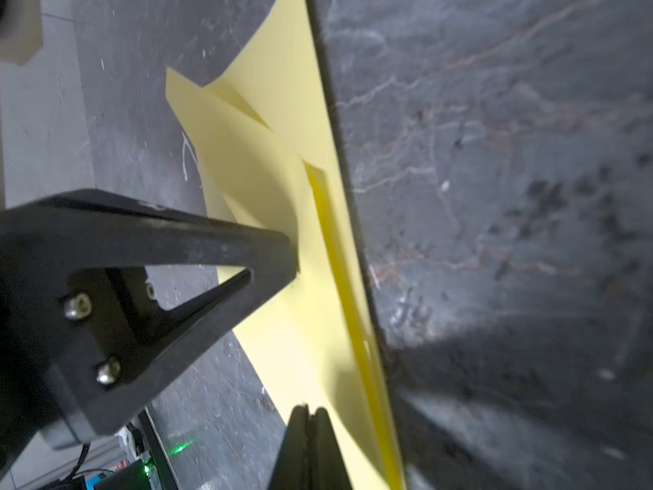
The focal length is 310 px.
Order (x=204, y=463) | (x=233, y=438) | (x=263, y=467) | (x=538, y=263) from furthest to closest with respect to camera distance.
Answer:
(x=204, y=463) > (x=233, y=438) > (x=263, y=467) > (x=538, y=263)

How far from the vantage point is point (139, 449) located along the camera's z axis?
39.5 cm

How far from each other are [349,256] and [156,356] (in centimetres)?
6.6

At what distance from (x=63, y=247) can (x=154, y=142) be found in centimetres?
15.7

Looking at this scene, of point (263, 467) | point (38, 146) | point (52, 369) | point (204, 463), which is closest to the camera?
point (52, 369)

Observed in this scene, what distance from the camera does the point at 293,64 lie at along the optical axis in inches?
3.78

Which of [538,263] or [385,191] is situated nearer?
[538,263]

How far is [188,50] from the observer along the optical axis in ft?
0.492

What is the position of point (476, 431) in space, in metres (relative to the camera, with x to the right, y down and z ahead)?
(0.034, 0.040, 0.075)

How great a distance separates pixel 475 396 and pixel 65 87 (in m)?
0.591

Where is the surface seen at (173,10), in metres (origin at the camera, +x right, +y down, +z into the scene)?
(-0.078, -0.112, 0.155)

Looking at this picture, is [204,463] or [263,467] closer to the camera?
[263,467]

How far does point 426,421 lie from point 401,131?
0.229 ft

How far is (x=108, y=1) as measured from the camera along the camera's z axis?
0.776ft

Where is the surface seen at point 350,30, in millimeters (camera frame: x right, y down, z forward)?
(6, -52, 81)

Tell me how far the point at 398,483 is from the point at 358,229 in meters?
0.070

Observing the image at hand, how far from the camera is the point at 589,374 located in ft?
0.189

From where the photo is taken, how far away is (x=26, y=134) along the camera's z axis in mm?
419

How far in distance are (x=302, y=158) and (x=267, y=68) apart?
0.109 ft

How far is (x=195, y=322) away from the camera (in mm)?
98

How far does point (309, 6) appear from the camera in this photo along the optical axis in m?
0.090

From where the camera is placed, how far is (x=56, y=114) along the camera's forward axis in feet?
1.418
